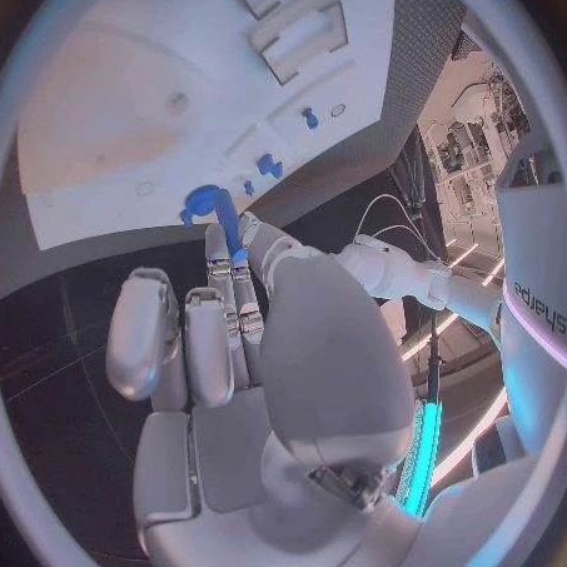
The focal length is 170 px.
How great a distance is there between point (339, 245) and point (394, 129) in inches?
20.07

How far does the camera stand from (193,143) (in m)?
0.143

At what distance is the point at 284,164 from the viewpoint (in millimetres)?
278

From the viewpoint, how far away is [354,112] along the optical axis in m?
0.194

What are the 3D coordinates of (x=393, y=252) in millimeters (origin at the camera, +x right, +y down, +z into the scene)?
(272, -62, 363)

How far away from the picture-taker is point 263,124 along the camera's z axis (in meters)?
0.167

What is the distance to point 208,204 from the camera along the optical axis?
0.241m

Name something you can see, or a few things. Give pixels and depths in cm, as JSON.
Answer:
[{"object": "blue gear", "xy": [198, 198], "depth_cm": 22.5}]

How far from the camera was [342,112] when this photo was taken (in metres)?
0.183

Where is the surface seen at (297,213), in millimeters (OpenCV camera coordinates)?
(58, -235, 682)

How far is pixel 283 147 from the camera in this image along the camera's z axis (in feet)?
0.740

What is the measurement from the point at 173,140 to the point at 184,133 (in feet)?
0.042

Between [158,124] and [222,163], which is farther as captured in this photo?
[222,163]

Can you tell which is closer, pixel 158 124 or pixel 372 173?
pixel 158 124

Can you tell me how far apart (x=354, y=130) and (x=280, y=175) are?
0.158 metres

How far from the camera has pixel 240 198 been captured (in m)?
0.328

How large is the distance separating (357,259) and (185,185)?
332mm

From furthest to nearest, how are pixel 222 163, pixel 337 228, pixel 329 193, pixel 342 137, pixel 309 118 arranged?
pixel 337 228 → pixel 329 193 → pixel 342 137 → pixel 222 163 → pixel 309 118
